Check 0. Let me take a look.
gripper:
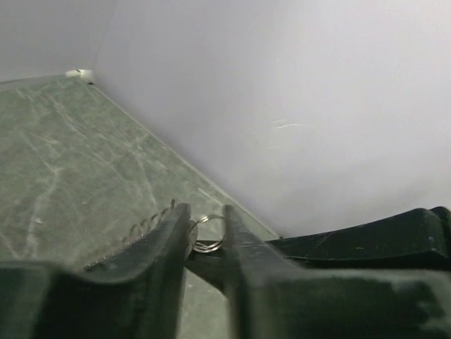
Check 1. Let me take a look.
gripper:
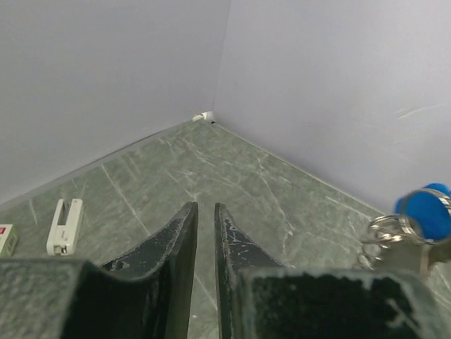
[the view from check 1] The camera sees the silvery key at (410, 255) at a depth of 5.3 inches.
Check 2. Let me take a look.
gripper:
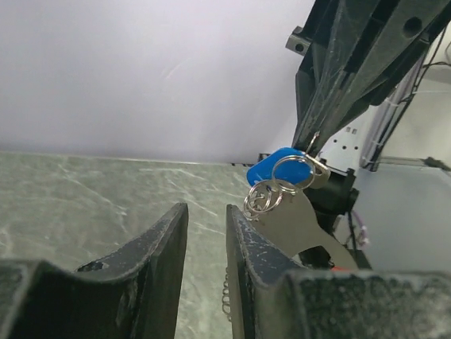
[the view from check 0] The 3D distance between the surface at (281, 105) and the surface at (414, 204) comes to 13.4 inches.
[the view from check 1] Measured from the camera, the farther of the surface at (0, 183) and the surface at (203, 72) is the surface at (203, 72).
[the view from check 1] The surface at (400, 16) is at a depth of 21.9 inches.
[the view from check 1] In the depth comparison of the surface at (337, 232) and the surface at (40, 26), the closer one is the surface at (40, 26).
